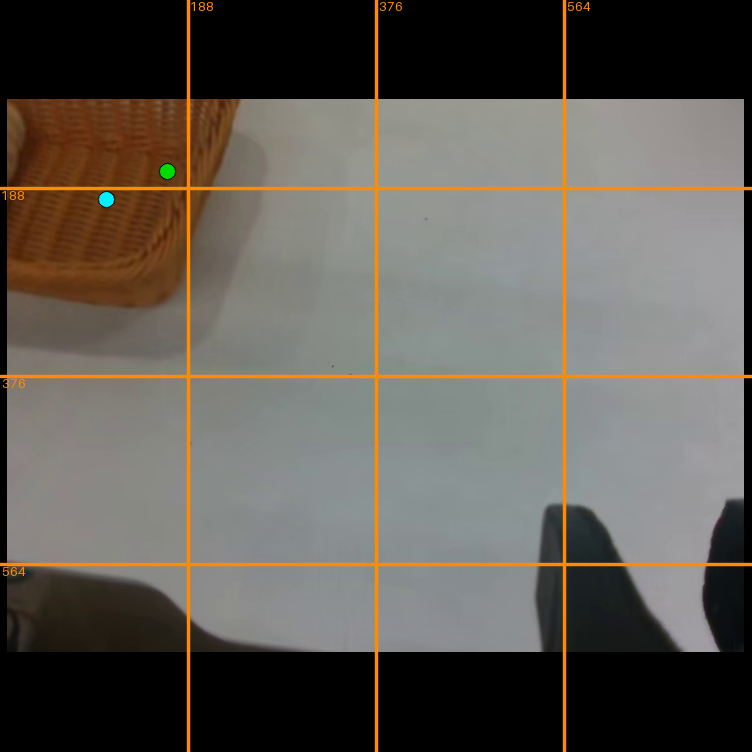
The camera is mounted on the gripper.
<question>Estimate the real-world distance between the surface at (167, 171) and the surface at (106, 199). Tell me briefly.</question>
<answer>Around 4.8 centimetres.</answer>
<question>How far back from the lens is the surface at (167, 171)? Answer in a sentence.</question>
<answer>Its depth is about 51.8 centimetres.</answer>
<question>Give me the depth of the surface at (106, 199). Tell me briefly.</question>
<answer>Close to 50.2 centimetres.</answer>
